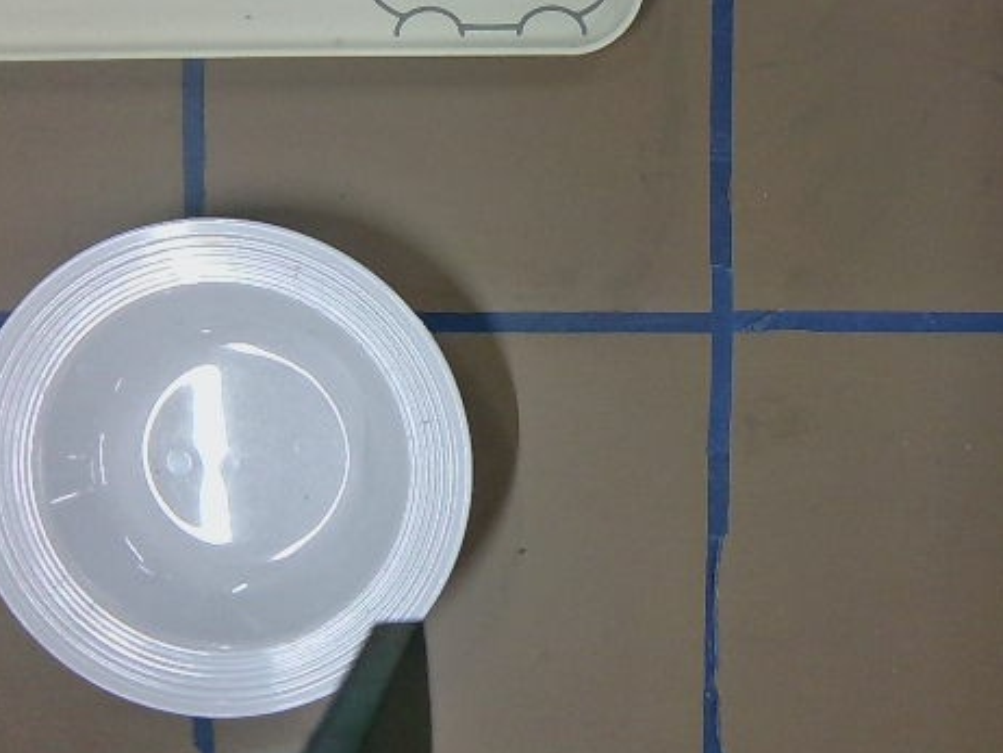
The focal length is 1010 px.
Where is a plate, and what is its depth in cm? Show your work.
Pixel: (218, 437)
Edges: (22, 619), (406, 308)
Span in pixels = √((406 - 22)² + (619 - 308)²) = 494 px
Physical span ≈ 22.2 cm
Distance from the camera = focal length · physical span / span in pixels = 1010 · 22.2 / 494 = 45.4 cm
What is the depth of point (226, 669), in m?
0.46
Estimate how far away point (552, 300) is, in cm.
47.4
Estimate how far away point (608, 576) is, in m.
0.48
